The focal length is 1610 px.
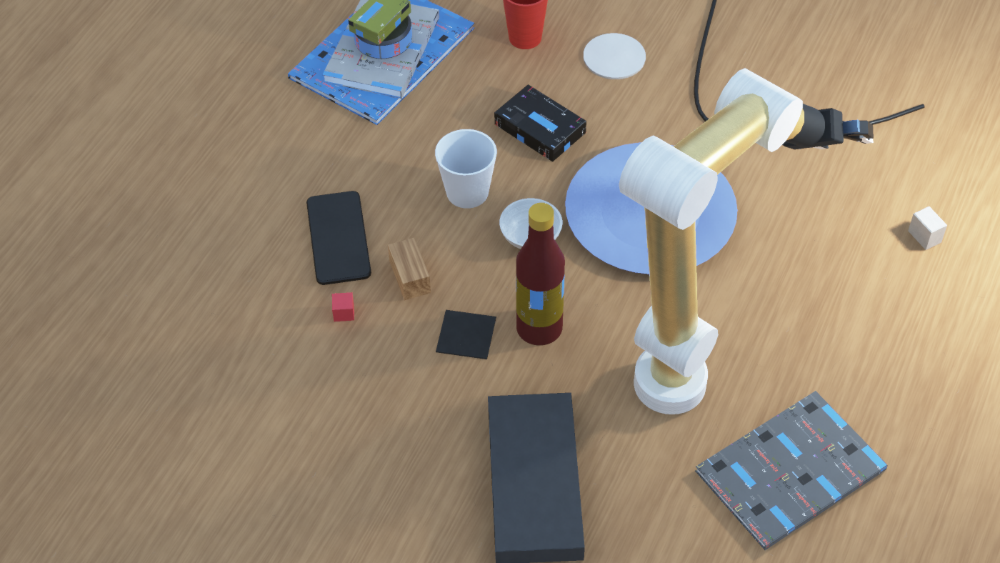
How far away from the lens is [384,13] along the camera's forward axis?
2.321m

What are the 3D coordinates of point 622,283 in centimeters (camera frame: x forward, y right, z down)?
(212.8, 16.2, 0.2)

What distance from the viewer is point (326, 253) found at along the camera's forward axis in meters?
2.153

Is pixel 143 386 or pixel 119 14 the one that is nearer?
pixel 143 386

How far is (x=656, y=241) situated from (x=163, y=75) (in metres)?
0.966

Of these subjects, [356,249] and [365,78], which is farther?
[365,78]

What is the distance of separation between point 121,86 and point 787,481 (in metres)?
1.123

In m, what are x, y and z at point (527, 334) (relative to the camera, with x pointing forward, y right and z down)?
(2.056, 0.035, 0.067)

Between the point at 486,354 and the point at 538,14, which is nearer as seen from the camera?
the point at 486,354

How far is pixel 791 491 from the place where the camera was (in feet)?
6.308

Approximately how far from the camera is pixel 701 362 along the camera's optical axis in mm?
1953

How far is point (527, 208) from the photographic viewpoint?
2.184 m

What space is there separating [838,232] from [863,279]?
0.083 meters

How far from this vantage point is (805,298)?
2110mm

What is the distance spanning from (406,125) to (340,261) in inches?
10.40

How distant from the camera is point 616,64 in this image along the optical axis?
2367mm

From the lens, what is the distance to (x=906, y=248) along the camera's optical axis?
7.083 ft
